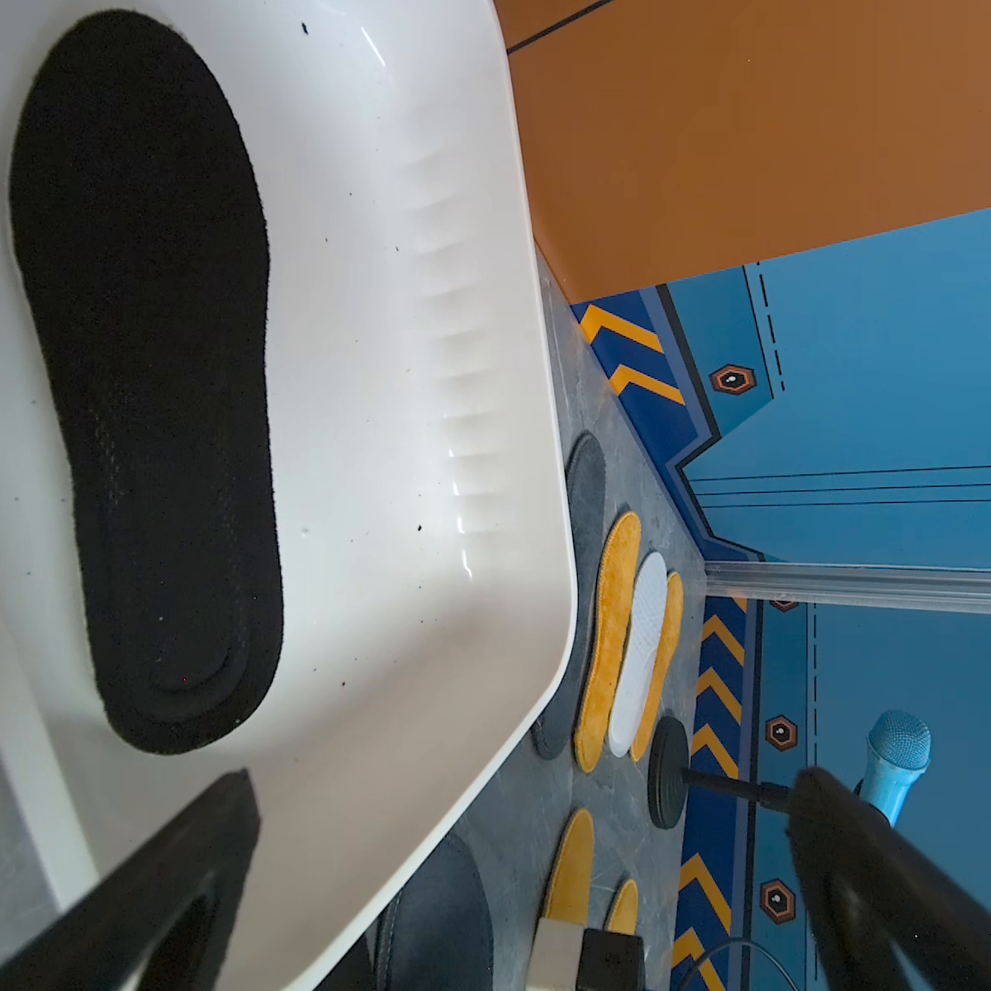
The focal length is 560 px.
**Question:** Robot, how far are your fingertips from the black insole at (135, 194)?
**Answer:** 8.5 in.

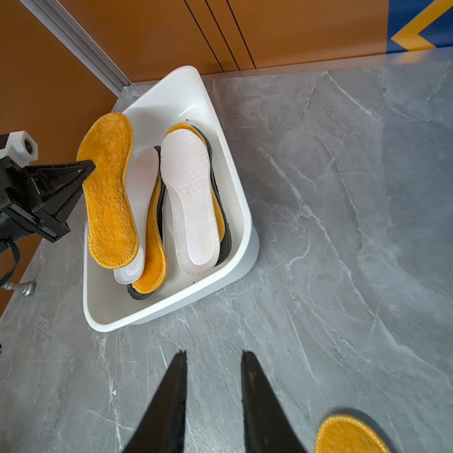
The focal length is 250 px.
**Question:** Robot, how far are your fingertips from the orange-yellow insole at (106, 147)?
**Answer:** 13.3 in.

